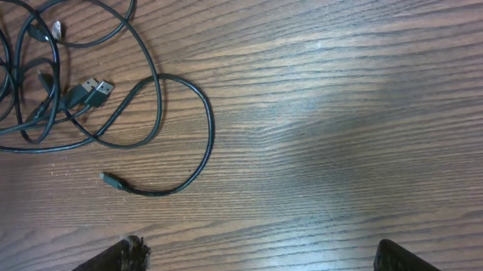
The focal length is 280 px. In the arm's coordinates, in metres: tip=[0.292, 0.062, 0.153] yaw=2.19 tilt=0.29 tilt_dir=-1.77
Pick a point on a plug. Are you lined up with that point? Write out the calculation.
Plug: pixel (95, 98)
Going straight down, the gripper lands at: (301, 151)
Offset right in the image ≈ -0.206 m
Offset up in the image ≈ 0.046 m
Image right, in the arm's axes = (cos(yaw), sin(yaw)) = (cos(2.19), sin(2.19)) = (-0.580, 0.814)
Image up, in the arm's axes = (-sin(yaw), cos(yaw)) = (-0.814, -0.580)
Move = offset right * image right + offset up * image up = -0.206 * (-0.580, 0.814) + 0.046 * (-0.814, -0.580) = (0.082, -0.194) m
Goal = tip + move = (0.292, 0.062) + (0.082, -0.194) = (0.374, -0.132) m
Length of the move = sqrt(0.082^2 + (-0.194)^2) = 0.211 m
Lined up (within 0.02 m)? 0.211 >= 0.02, so no
